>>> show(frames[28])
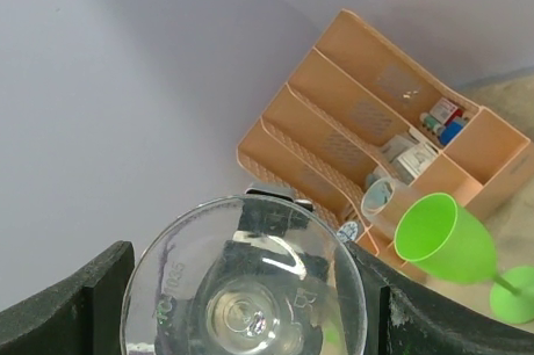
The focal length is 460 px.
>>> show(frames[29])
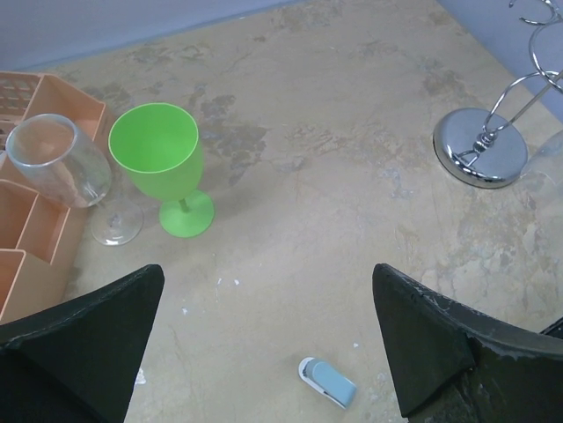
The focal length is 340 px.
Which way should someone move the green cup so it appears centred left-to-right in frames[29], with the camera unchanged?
right
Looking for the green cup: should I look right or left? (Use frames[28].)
right
